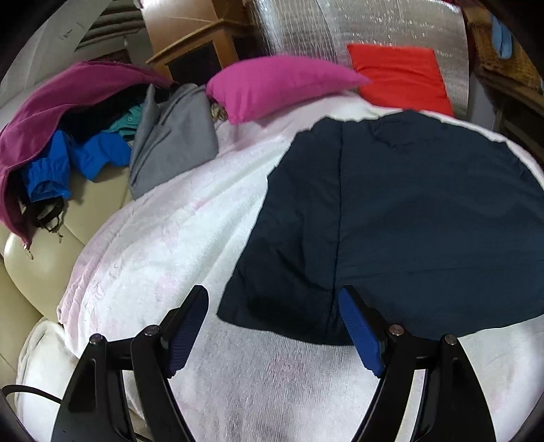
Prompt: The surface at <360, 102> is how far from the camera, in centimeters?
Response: 48.5 centimeters

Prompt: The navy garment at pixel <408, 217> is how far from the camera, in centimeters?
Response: 14.7 centimeters

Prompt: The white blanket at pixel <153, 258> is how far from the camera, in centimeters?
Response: 27.3 centimeters

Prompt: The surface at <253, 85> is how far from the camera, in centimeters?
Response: 38.0 centimeters

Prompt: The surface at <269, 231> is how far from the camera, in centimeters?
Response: 18.3 centimeters

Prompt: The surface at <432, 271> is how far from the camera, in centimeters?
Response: 11.8 centimeters

